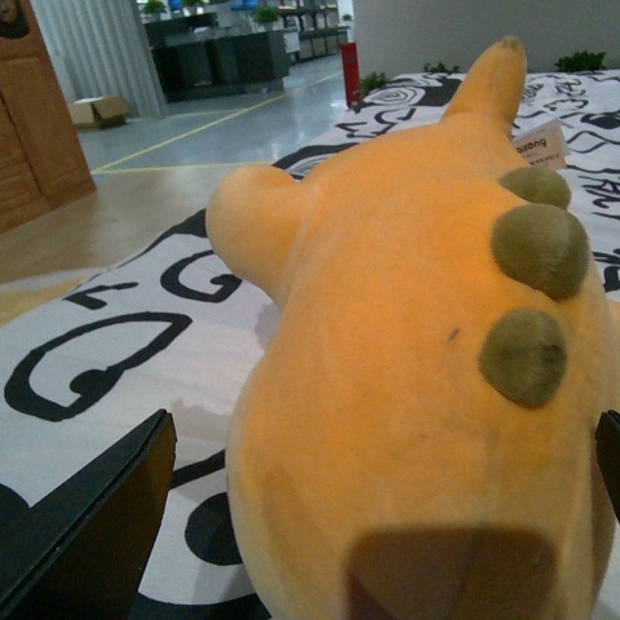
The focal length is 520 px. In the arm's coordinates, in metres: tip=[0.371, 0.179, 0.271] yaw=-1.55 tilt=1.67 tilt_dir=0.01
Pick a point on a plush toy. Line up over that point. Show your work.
Plush toy: pixel (415, 478)
Where the gripper would land: (379, 430)
Offset right in the picture ≈ 0.005 m
Offset up in the picture ≈ -0.007 m
Picture right, in the arm's axes = (cos(yaw), sin(yaw)) = (cos(-1.55), sin(-1.55)) = (0.021, -1.000)
Picture up, in the arm's axes = (-sin(yaw), cos(yaw)) = (1.000, 0.021)
Move = offset right · picture right + offset up · picture up = 0.005 · (0.021, -1.000) + (-0.007) · (1.000, 0.021) = (-0.007, -0.005) m
Goal = tip + move = (0.371, 0.179) + (-0.007, -0.005) = (0.364, 0.174) m
Length of the move = √((-0.007)² + (-0.005)²) = 0.009 m
Already lined up (within 0.02 m)? 0.009 < 0.02, so yes
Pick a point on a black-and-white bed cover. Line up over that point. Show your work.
Black-and-white bed cover: pixel (163, 332)
Where the gripper would land: (379, 430)
Offset right in the picture ≈ -0.118 m
Offset up in the picture ≈ 0.178 m
Picture right, in the arm's axes = (cos(yaw), sin(yaw)) = (cos(-1.55), sin(-1.55)) = (0.021, -1.000)
Picture up, in the arm's axes = (-sin(yaw), cos(yaw)) = (1.000, 0.021)
Move = offset right · picture right + offset up · picture up = -0.118 · (0.021, -1.000) + 0.178 · (1.000, 0.021) = (0.176, 0.122) m
Goal = tip + move = (0.371, 0.179) + (0.176, 0.122) = (0.547, 0.301) m
Length of the move = √(0.176² + 0.122²) = 0.214 m
Already lined up (within 0.02 m)? 0.214 ≥ 0.02, so no
